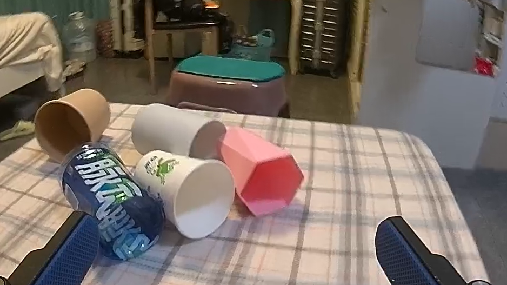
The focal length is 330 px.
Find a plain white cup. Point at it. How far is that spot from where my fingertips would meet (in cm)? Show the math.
Where the fingertips would meet: at (242, 210), depth ~ 12.9 cm
Plain white cup: at (177, 130), depth ~ 35.3 cm
Forward = object depth - fingertip depth = 35.3 - 12.9 = 22.4 cm
Right of the fingertips ~ -6.7 cm
Down from the fingertips ~ -2.5 cm
Straight-line distance = sqrt(forward**2 + right**2 + down**2) = sqrt(22.4**2 + (-6.7)**2 + (-2.5)**2) = 23.5 cm
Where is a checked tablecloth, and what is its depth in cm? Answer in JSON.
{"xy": [293, 270], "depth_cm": 25.2}
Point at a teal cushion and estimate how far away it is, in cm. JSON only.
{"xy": [230, 69], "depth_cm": 94.3}
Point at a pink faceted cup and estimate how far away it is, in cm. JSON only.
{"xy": [261, 170], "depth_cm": 29.9}
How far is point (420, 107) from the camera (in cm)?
122.2
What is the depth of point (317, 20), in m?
2.282
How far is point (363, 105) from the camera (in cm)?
129.3
